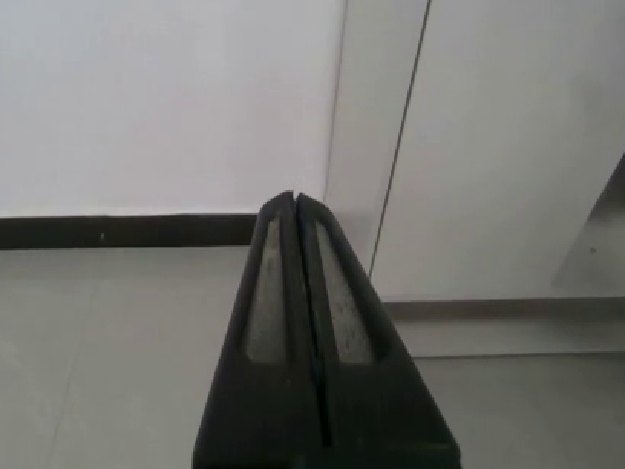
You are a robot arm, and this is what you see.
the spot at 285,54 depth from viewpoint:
76.8 cm
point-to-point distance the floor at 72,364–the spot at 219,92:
49.5 cm
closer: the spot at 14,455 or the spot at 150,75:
the spot at 14,455
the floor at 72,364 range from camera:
75.2 cm
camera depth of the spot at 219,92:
78.8 cm
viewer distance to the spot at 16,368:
73.2 cm
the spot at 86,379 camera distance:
73.8 cm
